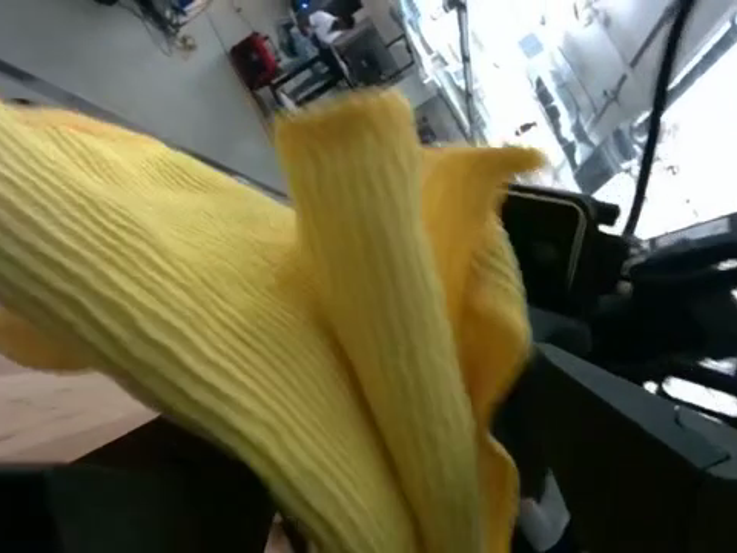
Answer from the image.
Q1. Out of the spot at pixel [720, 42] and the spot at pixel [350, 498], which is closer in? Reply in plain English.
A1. It's the spot at pixel [350, 498].

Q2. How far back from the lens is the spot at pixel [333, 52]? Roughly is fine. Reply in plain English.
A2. Maybe 4.8 metres.

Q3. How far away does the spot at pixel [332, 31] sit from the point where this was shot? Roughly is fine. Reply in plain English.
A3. 4.8 metres.

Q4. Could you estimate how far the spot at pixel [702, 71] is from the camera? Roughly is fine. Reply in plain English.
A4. Approximately 2.3 metres.

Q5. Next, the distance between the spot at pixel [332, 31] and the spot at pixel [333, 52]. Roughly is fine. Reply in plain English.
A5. My estimate is 0.2 metres.

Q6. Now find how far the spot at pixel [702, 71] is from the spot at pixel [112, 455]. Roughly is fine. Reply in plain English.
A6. ~2.9 metres

